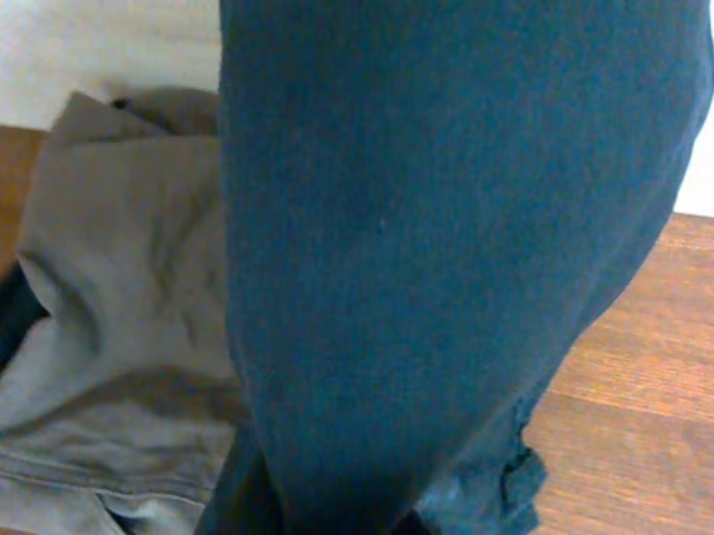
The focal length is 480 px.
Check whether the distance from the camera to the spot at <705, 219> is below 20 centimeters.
No.

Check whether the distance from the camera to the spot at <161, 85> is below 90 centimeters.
Yes.

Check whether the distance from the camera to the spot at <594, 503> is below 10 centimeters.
No.

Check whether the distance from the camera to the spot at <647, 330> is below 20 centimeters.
No.

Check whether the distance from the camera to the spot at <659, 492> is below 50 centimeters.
Yes.

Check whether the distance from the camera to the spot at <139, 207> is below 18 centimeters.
No.

